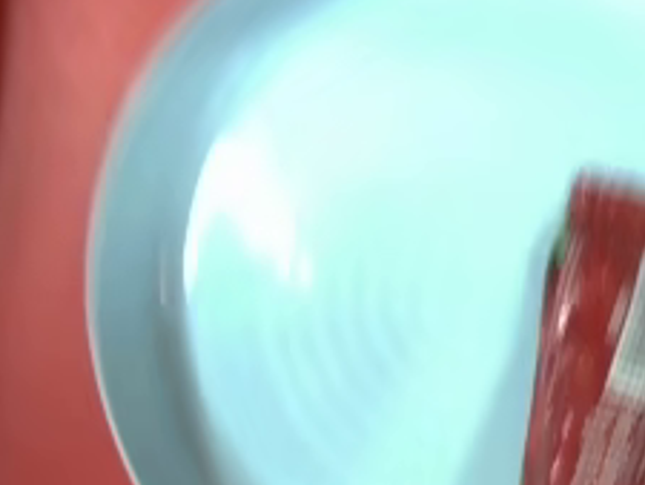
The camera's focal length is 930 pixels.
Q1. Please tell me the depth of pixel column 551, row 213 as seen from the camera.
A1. The camera is 21.7 cm from pixel column 551, row 213.

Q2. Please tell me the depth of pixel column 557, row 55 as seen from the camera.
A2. The camera is 21.4 cm from pixel column 557, row 55.

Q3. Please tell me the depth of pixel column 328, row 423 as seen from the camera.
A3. The camera is 23.9 cm from pixel column 328, row 423.

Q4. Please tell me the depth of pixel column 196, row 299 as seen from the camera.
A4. The camera is 25.2 cm from pixel column 196, row 299.

